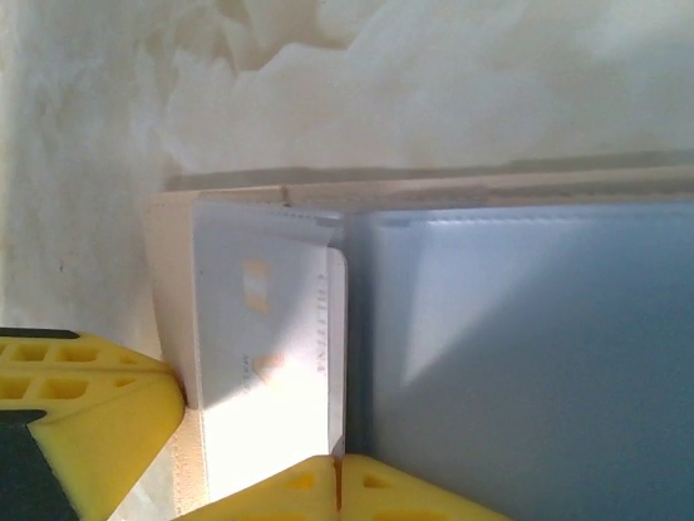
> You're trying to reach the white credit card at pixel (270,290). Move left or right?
Left.
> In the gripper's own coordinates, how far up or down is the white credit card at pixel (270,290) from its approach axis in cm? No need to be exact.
Up by 3 cm.
